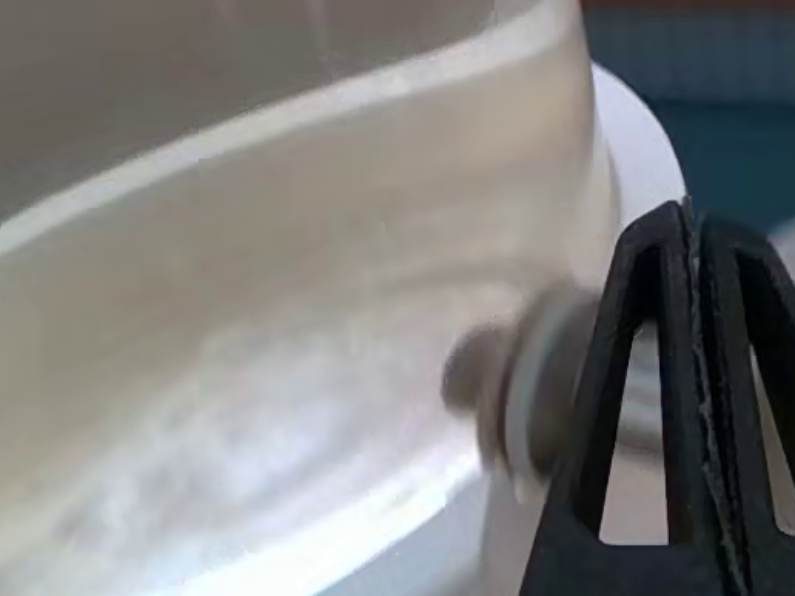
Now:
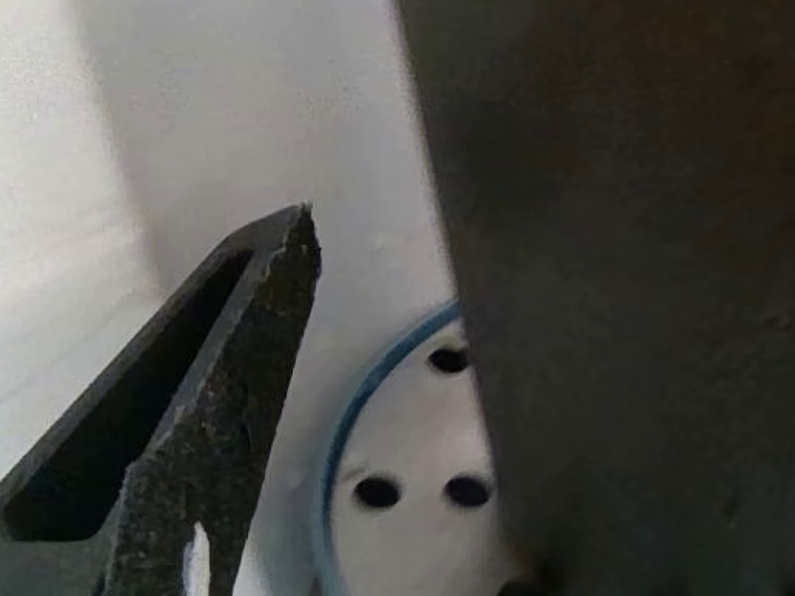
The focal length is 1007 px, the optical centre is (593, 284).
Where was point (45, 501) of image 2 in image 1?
on the gripper
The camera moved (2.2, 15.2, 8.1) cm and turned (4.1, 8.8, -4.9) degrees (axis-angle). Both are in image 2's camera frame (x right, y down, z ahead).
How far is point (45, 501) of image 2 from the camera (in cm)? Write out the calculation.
In image 1: it moves with the camera, so can't triangulate
Depth: about 8.4 cm
